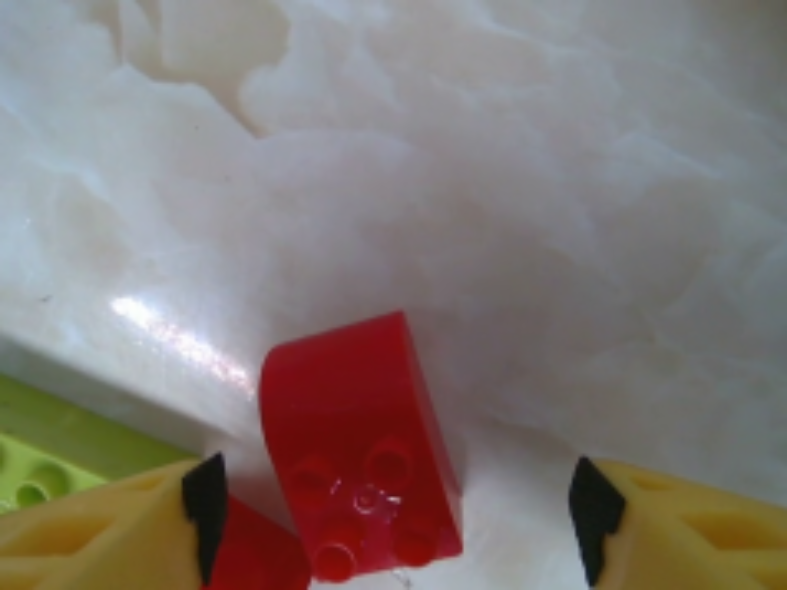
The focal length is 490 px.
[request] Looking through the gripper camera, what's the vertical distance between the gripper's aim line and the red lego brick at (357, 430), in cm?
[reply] up 1 cm
